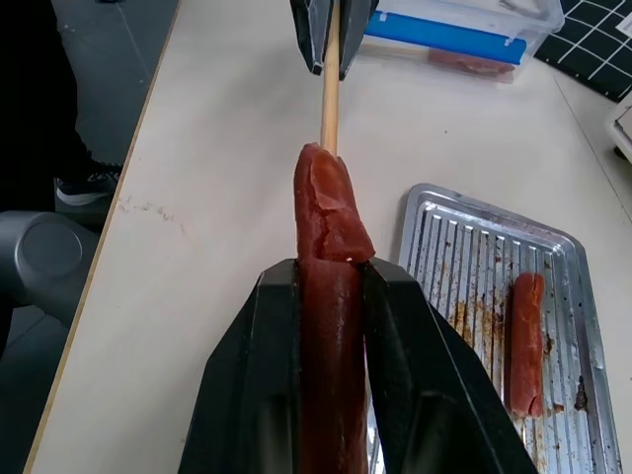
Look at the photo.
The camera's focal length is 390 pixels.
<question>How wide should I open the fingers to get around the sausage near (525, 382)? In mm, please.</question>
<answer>17 millimetres.</answer>
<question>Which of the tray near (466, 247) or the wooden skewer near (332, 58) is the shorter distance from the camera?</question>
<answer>The wooden skewer.</answer>
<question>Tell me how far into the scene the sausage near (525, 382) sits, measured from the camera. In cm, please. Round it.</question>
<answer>23 centimetres.</answer>
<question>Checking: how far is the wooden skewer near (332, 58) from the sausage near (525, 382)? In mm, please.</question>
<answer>213 millimetres.</answer>
